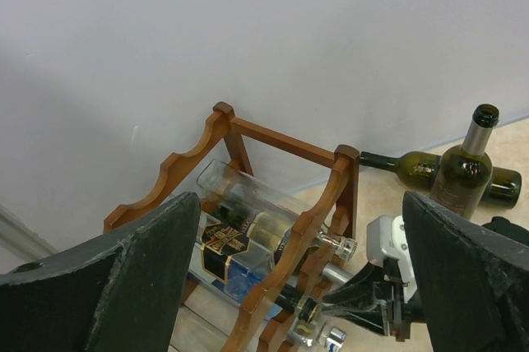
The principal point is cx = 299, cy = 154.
Relative to the camera, where is the bottle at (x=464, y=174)? Axes are x forward, y right, z down; units are millimeters.
[501, 234, 28]
